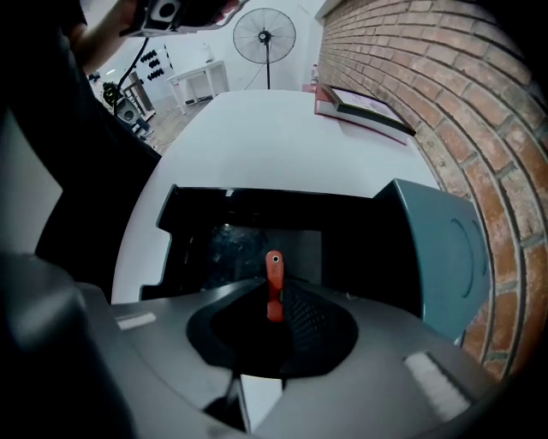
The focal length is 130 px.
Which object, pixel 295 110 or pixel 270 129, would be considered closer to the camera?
pixel 270 129

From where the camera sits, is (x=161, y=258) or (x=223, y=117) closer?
(x=161, y=258)

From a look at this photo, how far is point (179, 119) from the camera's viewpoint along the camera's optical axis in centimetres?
161.0

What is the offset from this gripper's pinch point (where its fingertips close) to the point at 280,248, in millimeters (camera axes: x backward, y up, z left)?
(-24, 20, -11)

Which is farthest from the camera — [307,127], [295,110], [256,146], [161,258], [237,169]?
[295,110]

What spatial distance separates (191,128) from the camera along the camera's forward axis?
8.72 inches

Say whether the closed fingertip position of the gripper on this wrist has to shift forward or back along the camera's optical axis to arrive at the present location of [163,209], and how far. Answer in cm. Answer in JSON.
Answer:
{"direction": "back", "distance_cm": 2.3}

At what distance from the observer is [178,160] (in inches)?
7.04

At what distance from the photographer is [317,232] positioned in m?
0.137

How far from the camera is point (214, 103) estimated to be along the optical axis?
278mm

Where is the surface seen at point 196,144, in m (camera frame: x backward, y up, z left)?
(-0.195, 0.131, 0.146)

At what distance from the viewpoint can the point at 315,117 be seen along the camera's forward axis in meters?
0.235

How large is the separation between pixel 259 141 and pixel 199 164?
10.3 centimetres

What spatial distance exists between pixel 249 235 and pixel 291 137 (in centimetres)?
17.6

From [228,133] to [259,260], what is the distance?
225 mm

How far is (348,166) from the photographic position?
0.573ft

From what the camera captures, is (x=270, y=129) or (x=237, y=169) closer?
(x=237, y=169)

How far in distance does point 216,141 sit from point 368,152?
0.909 ft

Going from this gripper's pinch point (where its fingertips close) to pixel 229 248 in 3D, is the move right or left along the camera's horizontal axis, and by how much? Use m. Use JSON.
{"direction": "left", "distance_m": 0.043}

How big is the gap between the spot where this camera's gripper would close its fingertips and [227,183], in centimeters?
12.4

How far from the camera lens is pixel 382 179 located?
0.551 feet

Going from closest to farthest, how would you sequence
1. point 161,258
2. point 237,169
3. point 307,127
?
point 161,258, point 237,169, point 307,127

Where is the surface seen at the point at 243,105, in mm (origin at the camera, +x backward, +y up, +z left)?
(-261, 282, 84)

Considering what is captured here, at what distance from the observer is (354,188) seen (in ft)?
0.522

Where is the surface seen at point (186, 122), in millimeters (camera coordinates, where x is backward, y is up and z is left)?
(-1540, 1518, 1457)

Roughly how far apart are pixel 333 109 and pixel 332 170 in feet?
0.575

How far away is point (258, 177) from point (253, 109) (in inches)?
8.57
